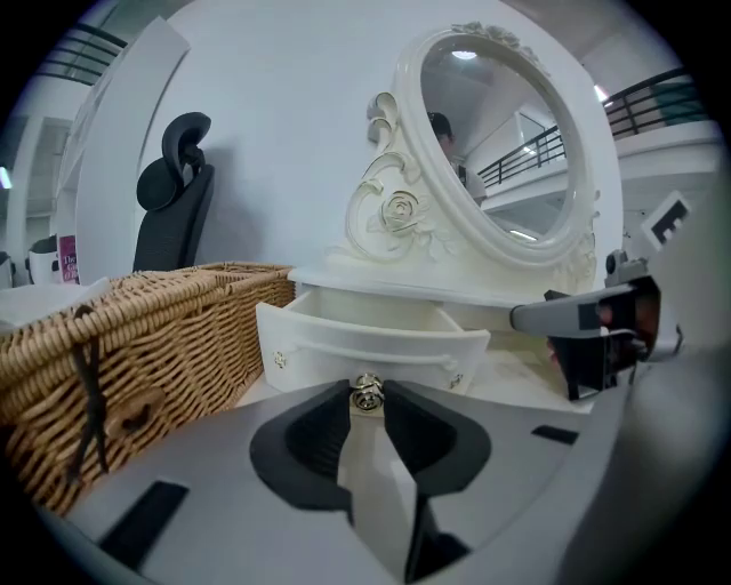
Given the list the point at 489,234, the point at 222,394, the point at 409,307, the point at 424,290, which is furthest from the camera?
the point at 489,234

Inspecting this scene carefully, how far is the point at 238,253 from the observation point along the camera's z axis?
34.2cm

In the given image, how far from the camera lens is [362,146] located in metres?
0.269

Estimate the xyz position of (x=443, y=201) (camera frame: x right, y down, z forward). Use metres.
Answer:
(0.134, -0.155, 0.256)

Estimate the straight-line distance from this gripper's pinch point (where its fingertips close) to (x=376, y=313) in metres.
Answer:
0.094

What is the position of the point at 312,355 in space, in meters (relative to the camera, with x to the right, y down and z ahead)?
(-0.037, 0.044, 0.116)

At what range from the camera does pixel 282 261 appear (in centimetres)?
34.3

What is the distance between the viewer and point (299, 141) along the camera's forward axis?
0.893 feet

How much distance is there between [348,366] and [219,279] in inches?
4.19

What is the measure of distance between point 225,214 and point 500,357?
0.614 metres

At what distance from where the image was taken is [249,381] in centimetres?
13.0

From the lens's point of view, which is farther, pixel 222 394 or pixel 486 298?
pixel 486 298

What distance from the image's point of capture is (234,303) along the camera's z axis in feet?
0.359

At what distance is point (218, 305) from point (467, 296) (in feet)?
0.758

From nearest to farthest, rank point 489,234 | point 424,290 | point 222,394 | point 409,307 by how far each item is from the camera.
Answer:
point 222,394 < point 424,290 < point 409,307 < point 489,234

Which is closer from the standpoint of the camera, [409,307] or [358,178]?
[409,307]

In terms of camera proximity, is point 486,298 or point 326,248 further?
point 326,248

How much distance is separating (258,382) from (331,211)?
298 mm

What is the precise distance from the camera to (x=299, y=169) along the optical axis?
0.290 m

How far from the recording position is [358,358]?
110 millimetres

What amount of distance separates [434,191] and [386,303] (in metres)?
0.214

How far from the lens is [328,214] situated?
311 mm

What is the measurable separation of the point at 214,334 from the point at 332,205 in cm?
29.4

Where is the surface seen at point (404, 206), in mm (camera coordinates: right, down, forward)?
(64, -139, 254)

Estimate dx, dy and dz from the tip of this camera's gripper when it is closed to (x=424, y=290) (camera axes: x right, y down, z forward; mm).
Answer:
(54, -56, 63)

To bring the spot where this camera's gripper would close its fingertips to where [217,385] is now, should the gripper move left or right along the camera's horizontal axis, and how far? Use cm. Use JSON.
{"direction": "left", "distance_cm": 11.1}

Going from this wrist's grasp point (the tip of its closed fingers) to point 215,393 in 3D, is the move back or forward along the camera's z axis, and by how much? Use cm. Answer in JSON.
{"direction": "back", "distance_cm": 2.1}
